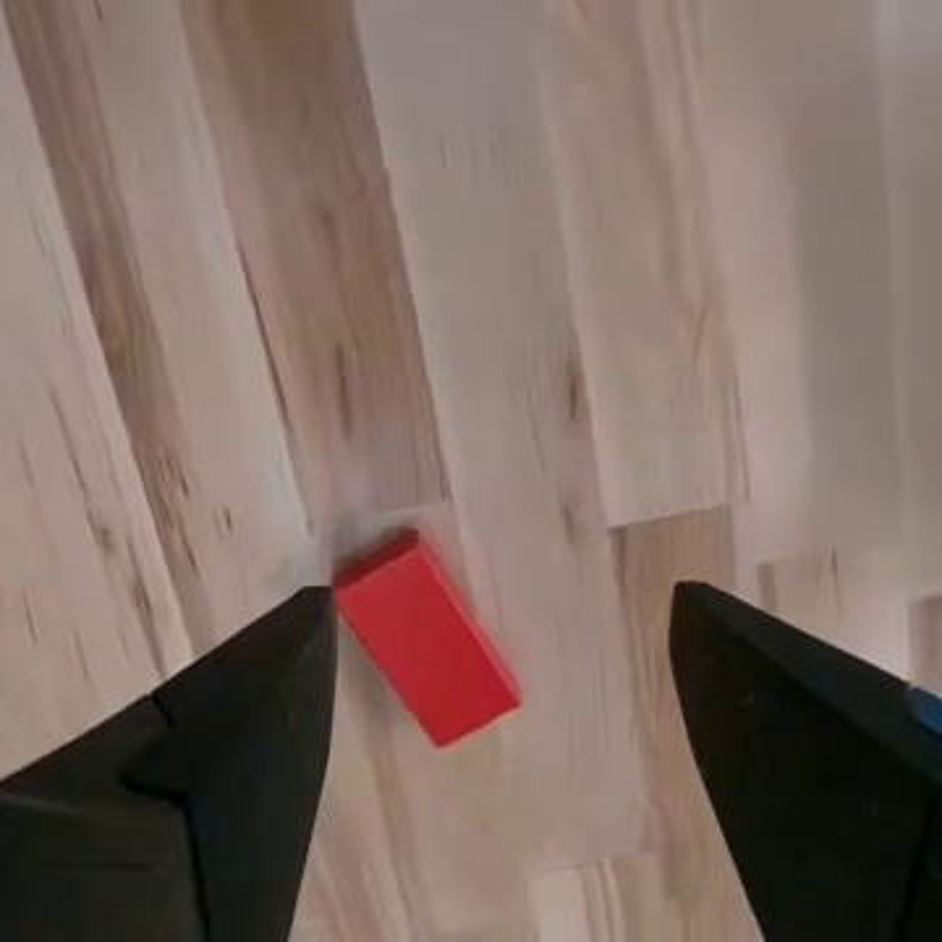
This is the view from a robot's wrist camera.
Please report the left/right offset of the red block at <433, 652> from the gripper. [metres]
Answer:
0.012m to the left
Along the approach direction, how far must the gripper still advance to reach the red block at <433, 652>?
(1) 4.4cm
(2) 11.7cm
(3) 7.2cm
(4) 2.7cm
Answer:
(2) 11.7cm
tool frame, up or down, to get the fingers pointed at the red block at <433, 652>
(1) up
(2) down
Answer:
(2) down
